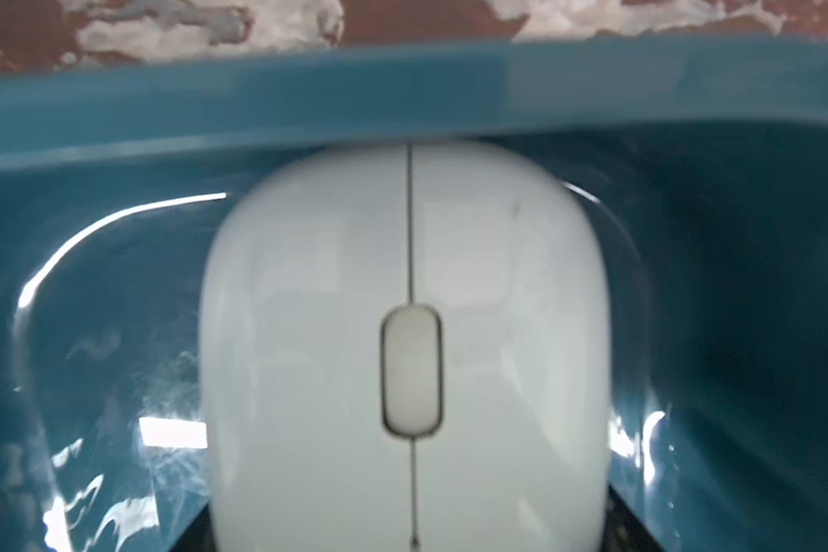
How big a vertical shift, in the gripper's frame, aims the gripper at the white mouse seen at x=407, y=391? Answer in millimetres. Roughly is fine. -> Seen from the wrist camera, the white mouse seen at x=407, y=391 sits off the gripper axis vertically, at 37 mm up.
how far away is the white mouse seen at x=407, y=391 from the camera in this shot
Answer in millimetres. Roughly is fine. -> The white mouse seen at x=407, y=391 has a depth from the camera of 68 mm.
